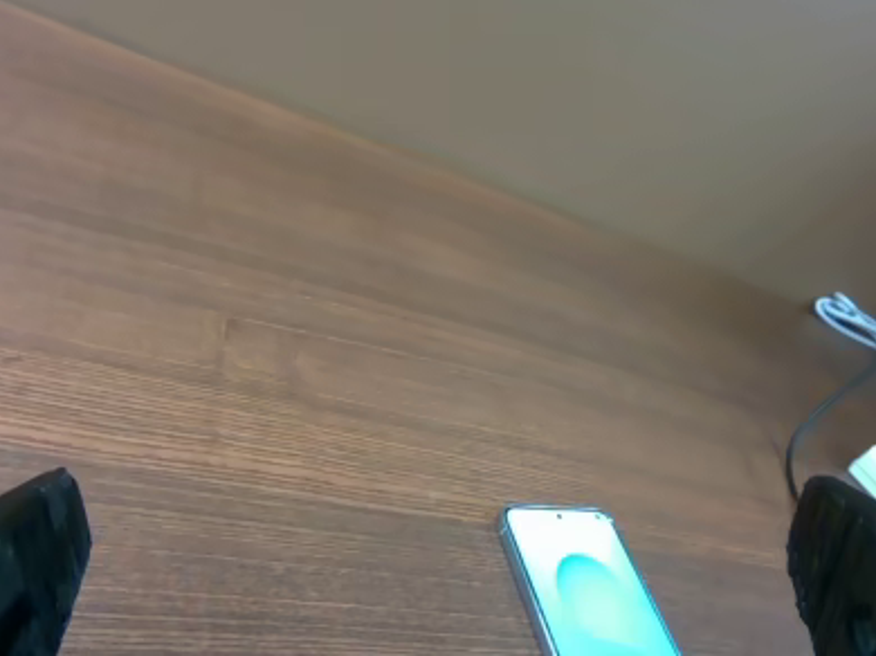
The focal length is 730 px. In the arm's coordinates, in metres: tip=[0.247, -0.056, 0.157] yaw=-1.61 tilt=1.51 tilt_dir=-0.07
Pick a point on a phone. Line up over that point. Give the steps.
Phone: at (596, 618)
Going straight down, the gripper lands: below the picture
Gap right in the picture ≈ 0.162 m
Gap up in the picture ≈ 0.133 m
Picture right, in the arm's axes = (cos(yaw), sin(yaw)) = (cos(-1.61), sin(-1.61)) = (-0.039, -0.999)
Picture up, in the arm's axes = (-sin(yaw), cos(yaw)) = (0.999, -0.039)
Move = gap right * picture right + gap up * picture up = 0.162 * (-0.039, -0.999) + 0.133 * (0.999, -0.039) = (0.127, -0.167) m
Goal = tip + move = (0.247, -0.056) + (0.127, -0.167) = (0.374, -0.223) m
Distance to move = sqrt(0.127^2 + (-0.167)^2) = 0.210 m
Already lined up (within 0.02 m)? 0.210 >= 0.02, so no
